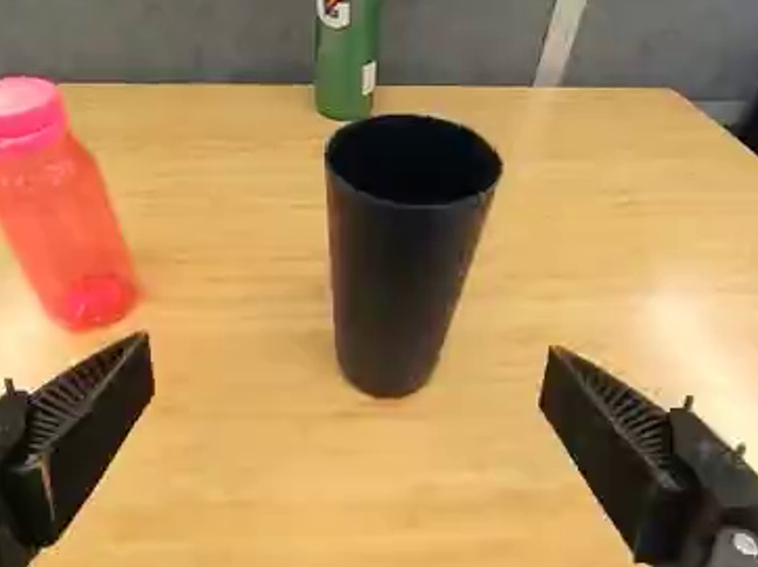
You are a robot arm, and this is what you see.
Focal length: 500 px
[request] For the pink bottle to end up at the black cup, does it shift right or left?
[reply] right
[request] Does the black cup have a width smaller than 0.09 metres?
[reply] yes
